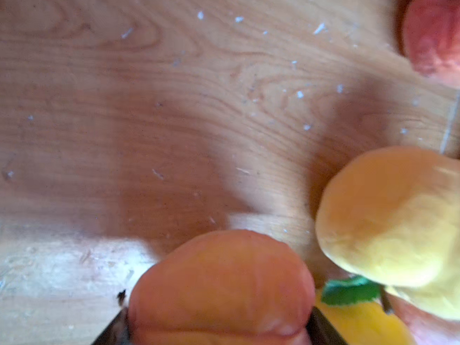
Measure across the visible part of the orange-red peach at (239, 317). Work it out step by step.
True size ≈ 6.1 cm
Edges: (128, 317), (308, 317)
Size in pixels = 308 − 128 = 180 px
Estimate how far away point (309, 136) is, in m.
0.140
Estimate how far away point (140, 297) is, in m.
0.083
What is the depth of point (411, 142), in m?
0.168
